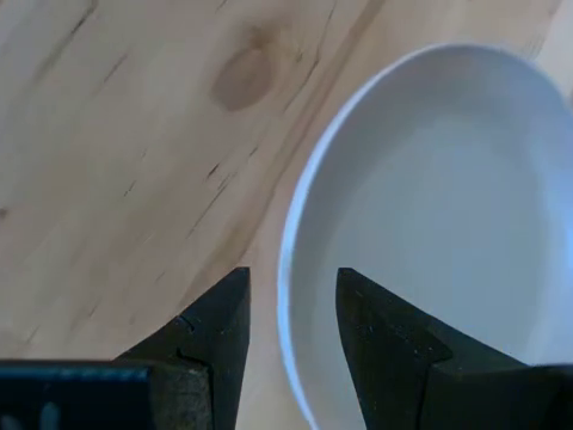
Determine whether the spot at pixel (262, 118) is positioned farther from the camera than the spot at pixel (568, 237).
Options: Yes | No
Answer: No
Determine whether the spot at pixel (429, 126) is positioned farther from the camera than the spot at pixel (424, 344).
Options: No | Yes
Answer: Yes
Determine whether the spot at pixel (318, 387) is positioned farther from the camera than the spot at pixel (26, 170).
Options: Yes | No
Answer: Yes
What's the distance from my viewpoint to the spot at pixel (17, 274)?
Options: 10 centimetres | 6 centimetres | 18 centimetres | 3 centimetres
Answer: 10 centimetres
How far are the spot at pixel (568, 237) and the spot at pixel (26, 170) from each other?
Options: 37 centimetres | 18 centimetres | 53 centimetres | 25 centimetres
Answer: 25 centimetres
